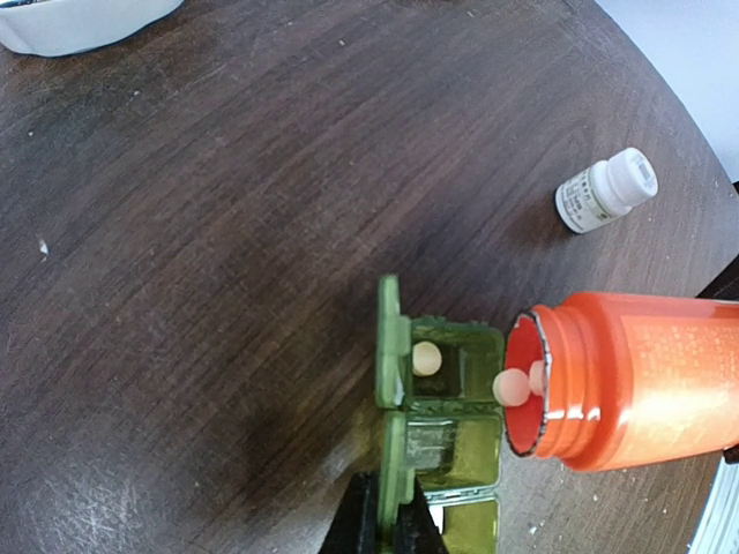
Would the gripper have to move left or right to meet the orange bottle at [642, 368]?

Right

wrist camera vertical offset from the tool axis to the orange bottle at [642, 368]
Answer in centimetres.

3.7 cm up

Depth estimate for the orange bottle at [642, 368], please. Answer in centimetres.

7.8 cm

